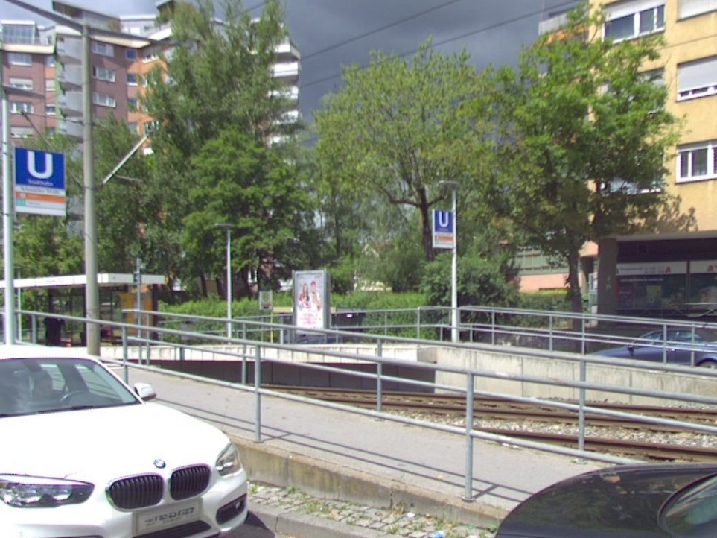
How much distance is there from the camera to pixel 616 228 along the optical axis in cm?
2478

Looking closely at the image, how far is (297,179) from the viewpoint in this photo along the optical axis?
54025 mm

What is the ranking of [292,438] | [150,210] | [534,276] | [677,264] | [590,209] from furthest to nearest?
1. [534,276]
2. [150,210]
3. [677,264]
4. [590,209]
5. [292,438]

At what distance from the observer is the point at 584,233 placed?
78.3 ft

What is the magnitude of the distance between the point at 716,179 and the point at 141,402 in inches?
944

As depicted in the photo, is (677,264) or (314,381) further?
(677,264)

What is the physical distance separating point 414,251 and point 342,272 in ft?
19.0

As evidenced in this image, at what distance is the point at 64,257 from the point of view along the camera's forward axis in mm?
56093

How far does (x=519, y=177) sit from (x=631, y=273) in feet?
27.2

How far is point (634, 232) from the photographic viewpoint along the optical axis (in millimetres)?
23849

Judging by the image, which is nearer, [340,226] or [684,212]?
[684,212]

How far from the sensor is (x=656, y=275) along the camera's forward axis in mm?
29738

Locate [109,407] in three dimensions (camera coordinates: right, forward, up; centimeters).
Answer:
(-176, 525, -96)

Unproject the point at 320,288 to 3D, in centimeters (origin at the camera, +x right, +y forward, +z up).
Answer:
(-111, 2210, -57)

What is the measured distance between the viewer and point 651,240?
28926 mm

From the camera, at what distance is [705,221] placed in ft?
82.8

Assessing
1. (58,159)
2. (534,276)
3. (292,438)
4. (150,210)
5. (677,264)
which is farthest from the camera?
(534,276)

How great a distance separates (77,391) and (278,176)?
45826mm

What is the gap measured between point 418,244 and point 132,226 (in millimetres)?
21651

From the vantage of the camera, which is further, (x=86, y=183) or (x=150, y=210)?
(x=150, y=210)

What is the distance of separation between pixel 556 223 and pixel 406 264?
24214 mm

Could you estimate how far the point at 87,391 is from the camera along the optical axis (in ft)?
19.3

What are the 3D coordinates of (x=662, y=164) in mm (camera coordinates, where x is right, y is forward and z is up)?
(10424, 25498, 3456)
